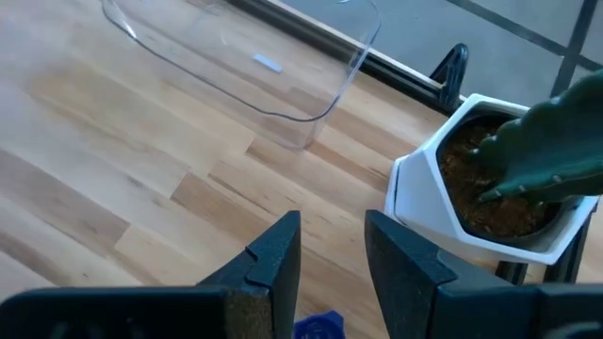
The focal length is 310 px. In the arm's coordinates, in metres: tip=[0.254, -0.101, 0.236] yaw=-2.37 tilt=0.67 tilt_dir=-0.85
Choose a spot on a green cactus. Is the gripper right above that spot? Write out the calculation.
Green cactus: at (543, 149)
Going straight down, the gripper lands at: (308, 253)
Gap right in the picture ≈ 0.132 m
Gap up in the picture ≈ 0.051 m
Picture right, in the arm's axes = (cos(yaw), sin(yaw)) = (cos(-2.37), sin(-2.37)) = (-0.717, -0.697)
Picture up, in the arm's axes = (-sin(yaw), cos(yaw)) = (0.697, -0.717)
Move = gap right · picture right + gap up · picture up = 0.132 · (-0.717, -0.697) + 0.051 · (0.697, -0.717) = (-0.059, -0.129) m
New position = tip + move = (0.254, -0.101) + (-0.059, -0.129) = (0.195, -0.230) m
Length of the move = √((-0.059)² + (-0.129)²) = 0.142 m
Lined up (within 0.02 m)? 0.142 ≥ 0.02, so no
